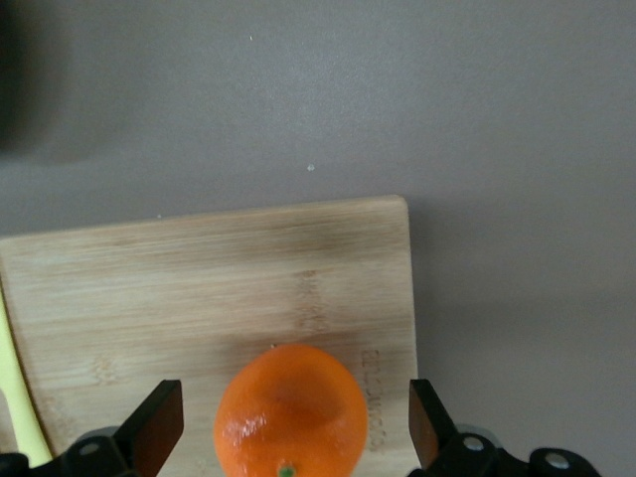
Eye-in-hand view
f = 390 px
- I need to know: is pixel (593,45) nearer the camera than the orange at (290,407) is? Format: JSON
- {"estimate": false}
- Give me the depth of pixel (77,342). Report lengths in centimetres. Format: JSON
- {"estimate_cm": 21.6}
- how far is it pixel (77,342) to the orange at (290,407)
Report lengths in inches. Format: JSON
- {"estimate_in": 5.4}
